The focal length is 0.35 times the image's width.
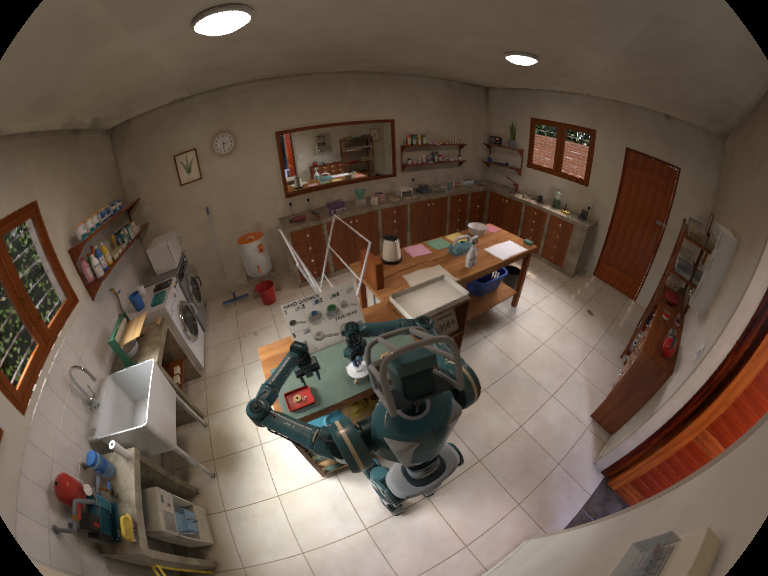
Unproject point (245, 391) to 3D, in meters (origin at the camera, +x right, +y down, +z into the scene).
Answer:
(-1.277, 0.954, 2.130)

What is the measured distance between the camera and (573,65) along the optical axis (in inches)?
55.47

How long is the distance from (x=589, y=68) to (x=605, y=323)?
286.2 centimetres

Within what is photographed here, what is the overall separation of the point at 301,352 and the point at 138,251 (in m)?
3.123

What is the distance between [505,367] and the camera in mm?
2252

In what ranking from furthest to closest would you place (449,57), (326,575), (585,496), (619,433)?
(449,57) > (619,433) > (585,496) > (326,575)

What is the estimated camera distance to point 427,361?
60.2cm

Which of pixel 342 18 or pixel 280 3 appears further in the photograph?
pixel 342 18

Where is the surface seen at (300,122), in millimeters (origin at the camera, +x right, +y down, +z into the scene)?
(-1047, -2075, 2823)

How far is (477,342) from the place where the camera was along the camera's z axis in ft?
8.337

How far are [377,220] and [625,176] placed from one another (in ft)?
11.938

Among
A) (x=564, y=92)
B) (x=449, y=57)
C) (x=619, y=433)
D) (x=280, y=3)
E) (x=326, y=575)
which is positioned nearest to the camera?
(x=280, y=3)

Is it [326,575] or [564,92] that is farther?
[564,92]

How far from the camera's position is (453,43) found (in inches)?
61.92

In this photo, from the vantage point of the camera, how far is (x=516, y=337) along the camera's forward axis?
254.4cm

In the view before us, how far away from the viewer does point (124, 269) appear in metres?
1.915

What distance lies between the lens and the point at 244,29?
2.995ft

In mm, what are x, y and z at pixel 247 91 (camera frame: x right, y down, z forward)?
(-1606, -2311, 2285)

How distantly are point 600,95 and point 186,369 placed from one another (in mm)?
5953

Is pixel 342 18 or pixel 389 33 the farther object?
pixel 389 33

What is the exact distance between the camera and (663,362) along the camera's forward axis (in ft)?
3.432

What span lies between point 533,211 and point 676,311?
104.70 inches

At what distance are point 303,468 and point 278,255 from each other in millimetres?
2836
